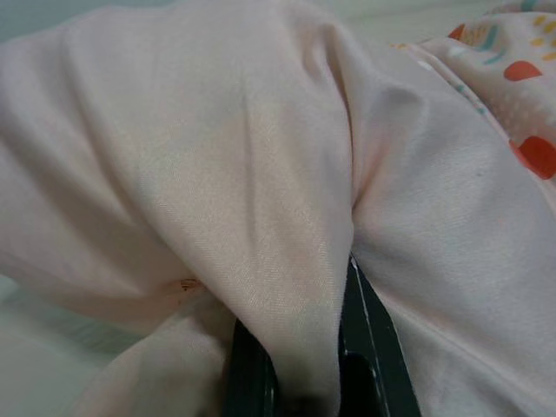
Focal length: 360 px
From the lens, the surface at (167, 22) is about 11.3 centimetres away.
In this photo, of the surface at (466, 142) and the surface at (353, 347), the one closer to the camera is the surface at (353, 347).
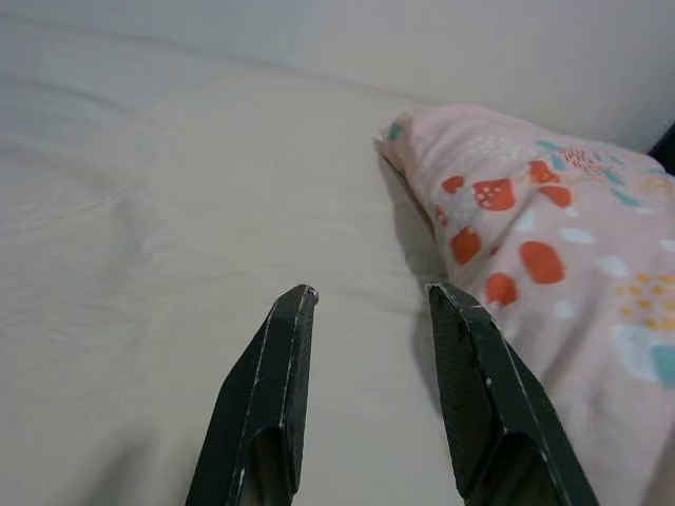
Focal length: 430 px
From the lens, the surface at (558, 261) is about 28.8 centimetres away.
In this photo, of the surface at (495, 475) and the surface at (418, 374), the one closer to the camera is the surface at (495, 475).
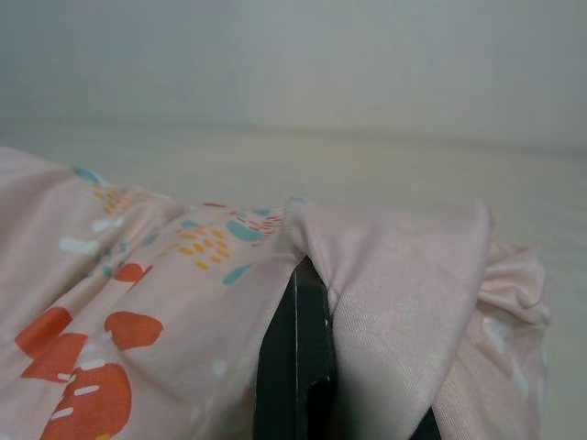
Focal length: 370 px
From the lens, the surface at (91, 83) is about 85.1 centimetres away.
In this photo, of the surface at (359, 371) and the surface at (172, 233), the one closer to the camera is the surface at (359, 371).
